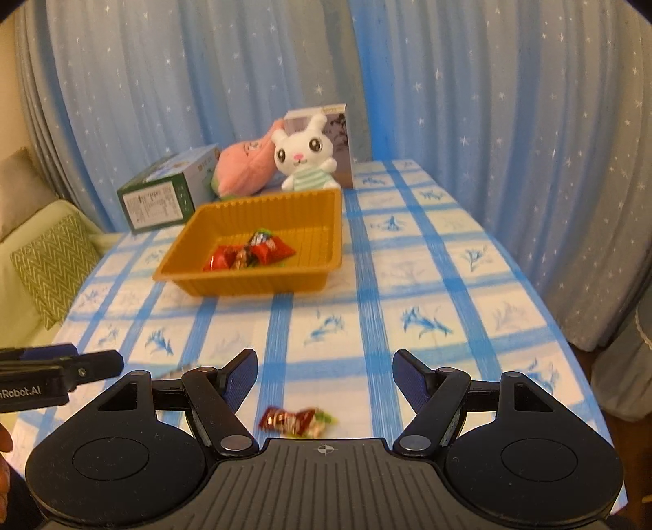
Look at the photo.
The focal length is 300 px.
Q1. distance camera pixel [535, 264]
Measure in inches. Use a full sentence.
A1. From where the picture was taken, pixel [535, 264] is about 36 inches away.

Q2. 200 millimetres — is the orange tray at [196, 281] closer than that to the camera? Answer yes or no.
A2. no

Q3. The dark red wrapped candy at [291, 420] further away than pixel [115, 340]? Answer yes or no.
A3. no

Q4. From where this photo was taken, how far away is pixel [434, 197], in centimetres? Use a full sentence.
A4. Along the camera's viewing axis, pixel [434, 197] is 59 centimetres out.

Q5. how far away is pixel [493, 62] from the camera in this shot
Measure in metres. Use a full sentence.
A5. Pixel [493, 62] has a depth from the camera of 0.53 metres.

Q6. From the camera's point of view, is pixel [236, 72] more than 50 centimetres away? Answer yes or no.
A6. yes

